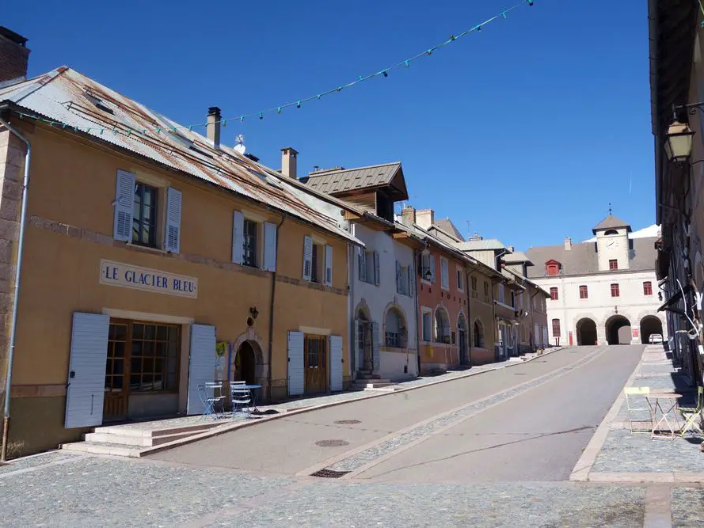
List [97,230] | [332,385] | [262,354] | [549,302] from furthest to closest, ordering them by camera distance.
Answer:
[549,302]
[332,385]
[262,354]
[97,230]

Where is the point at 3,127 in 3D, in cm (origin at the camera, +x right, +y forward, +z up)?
(-567, 978, 223)

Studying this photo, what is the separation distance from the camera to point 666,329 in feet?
169

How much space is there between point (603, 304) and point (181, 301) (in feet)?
170

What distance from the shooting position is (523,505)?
19.5 ft

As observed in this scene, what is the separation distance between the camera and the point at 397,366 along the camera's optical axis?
23.3m

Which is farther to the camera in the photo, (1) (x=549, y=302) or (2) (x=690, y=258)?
(1) (x=549, y=302)

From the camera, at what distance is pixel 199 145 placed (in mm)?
17994

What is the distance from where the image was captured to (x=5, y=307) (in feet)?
30.7

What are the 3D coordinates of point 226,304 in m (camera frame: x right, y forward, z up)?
(-2.98, 14.20, -0.96)

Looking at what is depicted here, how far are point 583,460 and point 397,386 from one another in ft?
39.4

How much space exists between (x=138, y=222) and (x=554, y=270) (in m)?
53.3

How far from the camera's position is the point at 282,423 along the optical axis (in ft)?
40.7

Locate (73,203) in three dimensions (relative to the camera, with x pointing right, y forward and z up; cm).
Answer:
(-501, 1079, 108)

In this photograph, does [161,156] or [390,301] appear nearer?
[161,156]

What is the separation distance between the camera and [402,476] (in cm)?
774

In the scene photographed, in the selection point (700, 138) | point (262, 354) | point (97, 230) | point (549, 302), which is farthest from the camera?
point (549, 302)

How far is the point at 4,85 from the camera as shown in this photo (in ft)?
43.4

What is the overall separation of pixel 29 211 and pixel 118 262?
1.98 meters

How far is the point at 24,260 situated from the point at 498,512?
8199 mm

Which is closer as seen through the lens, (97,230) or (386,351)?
(97,230)

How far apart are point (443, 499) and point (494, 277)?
109 feet

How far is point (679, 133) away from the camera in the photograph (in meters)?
7.32
